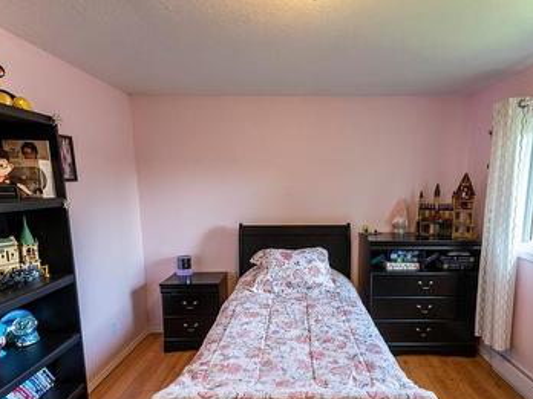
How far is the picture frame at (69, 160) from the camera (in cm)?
214.6
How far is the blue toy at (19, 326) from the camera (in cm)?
154.8
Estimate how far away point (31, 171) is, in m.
1.549
